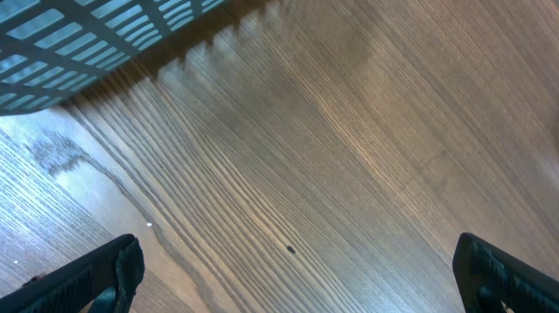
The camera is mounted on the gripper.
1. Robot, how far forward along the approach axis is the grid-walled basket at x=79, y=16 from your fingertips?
4.8 inches.
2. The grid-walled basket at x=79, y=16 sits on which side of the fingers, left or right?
Left.
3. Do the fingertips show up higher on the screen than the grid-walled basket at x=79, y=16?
No.
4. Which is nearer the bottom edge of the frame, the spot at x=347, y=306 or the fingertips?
The spot at x=347, y=306.
